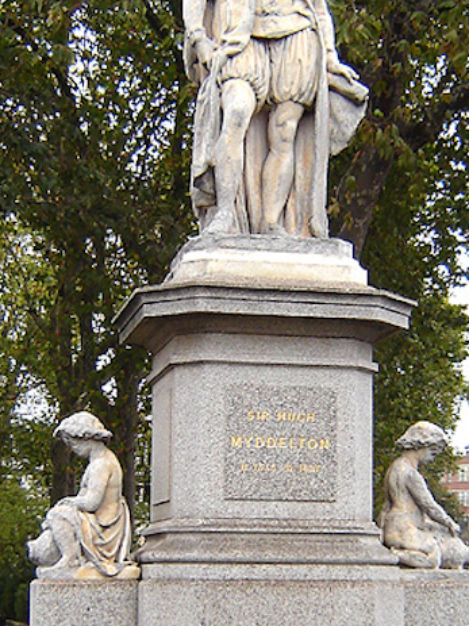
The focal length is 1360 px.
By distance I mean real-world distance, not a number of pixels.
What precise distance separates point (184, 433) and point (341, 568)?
123 cm

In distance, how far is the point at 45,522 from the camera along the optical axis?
858 centimetres

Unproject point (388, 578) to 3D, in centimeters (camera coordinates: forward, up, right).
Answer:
(797, -157, 92)

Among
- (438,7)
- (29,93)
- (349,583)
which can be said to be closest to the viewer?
(349,583)

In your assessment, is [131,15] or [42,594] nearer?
[42,594]

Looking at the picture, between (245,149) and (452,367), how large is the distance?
2948 centimetres

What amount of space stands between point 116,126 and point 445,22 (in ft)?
28.2

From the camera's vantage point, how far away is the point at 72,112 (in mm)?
18793

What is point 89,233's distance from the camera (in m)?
18.4

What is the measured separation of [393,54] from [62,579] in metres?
9.81

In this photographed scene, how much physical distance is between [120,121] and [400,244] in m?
4.77

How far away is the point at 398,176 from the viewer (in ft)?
60.8

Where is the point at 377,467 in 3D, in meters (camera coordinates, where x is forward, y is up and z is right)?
(30.06, -3.43, 3.19)

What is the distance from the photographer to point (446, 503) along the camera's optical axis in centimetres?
4746

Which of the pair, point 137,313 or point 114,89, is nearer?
point 137,313

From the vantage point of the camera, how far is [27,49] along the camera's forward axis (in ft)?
60.0

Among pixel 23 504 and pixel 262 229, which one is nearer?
pixel 262 229

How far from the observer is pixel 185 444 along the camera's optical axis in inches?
317

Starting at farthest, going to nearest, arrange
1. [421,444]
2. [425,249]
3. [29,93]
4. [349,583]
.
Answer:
[425,249], [29,93], [421,444], [349,583]

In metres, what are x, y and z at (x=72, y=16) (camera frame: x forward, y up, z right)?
(17.31, 3.67, -2.02)

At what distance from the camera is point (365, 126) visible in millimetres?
15289

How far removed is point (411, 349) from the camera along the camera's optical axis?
77.7ft

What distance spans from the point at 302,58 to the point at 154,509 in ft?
9.98
